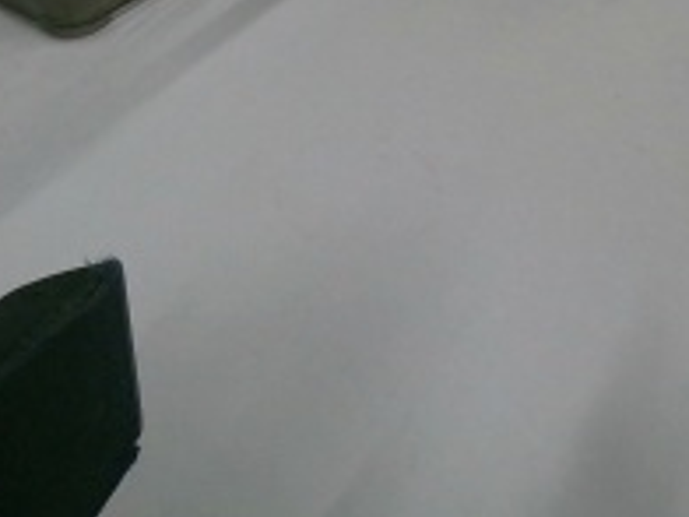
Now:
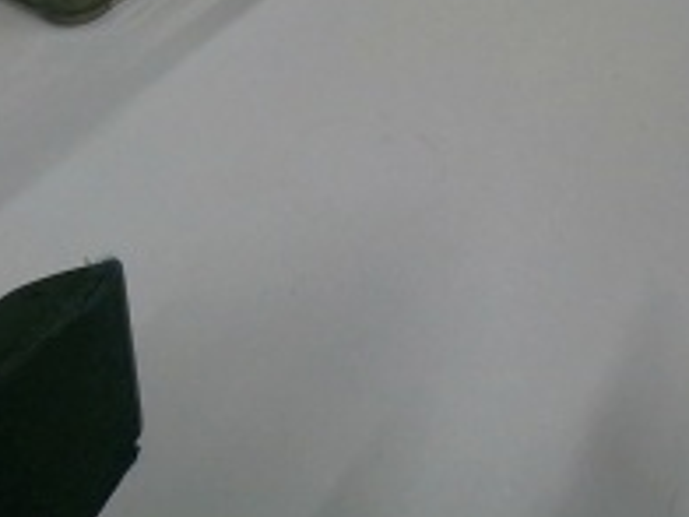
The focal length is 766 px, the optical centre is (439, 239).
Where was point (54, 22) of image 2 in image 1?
[54, 35]
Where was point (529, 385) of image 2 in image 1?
[524, 406]
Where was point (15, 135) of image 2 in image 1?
[13, 147]
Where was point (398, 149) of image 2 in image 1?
[397, 165]
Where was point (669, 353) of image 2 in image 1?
[667, 375]
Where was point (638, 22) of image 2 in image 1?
[639, 40]
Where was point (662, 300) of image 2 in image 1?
[660, 322]
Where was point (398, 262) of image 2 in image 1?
[395, 280]
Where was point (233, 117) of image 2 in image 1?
[232, 132]
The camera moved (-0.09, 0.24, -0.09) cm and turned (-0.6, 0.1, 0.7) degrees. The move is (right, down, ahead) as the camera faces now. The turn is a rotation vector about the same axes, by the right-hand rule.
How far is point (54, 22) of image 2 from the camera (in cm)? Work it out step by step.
Match in image 1: (54, 35)
Lens distortion: small
Corrected for the turn = (54, 35) rotated by (0.6, -0.1, -0.7) degrees = (49, 31)
Shift in y = 31 - 22 = 9 px, too small to triangulate
Estimated depth ≈ 21.1 cm
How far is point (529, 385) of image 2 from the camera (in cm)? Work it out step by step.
Match in image 1: (524, 406)
Lens distortion: small
Corrected for the turn = (524, 406) rotated by (0.6, -0.1, -0.7) degrees = (524, 397)
Shift in y = 397 - 385 = 12 px
Pixels from centre = 397 - 239 = 158 px
Depth = (focal length * move down - pixels from centre * move ahead) / shift = (766 * 0.24 - 158 * (-0.09)) / 12 = (183.84 - (-14.22)) / 12 = 198.06 / 12 = 16.5 cm
